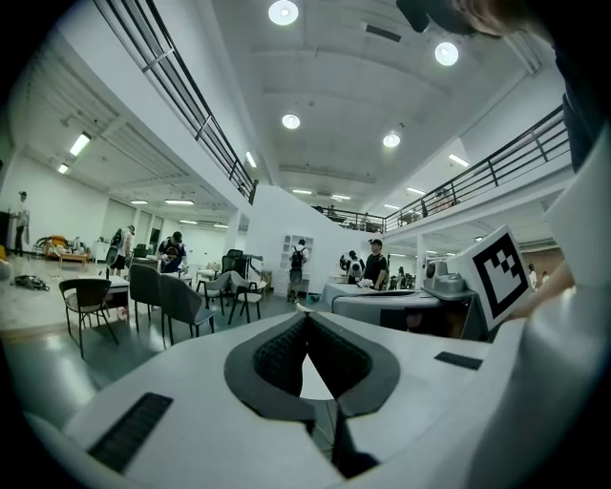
### The spot at (206, 180) vs the spot at (255, 238), which is nearer the lens?
The spot at (206, 180).

### Depth reading at the spot at (243, 271)?
About 3.16 metres.

### Which one is closer up, the spot at (243, 145) or the spot at (379, 167)?
The spot at (243, 145).

### Work out how far the spot at (391, 180) is from the camera's viewpoint.
About 6.84 metres.

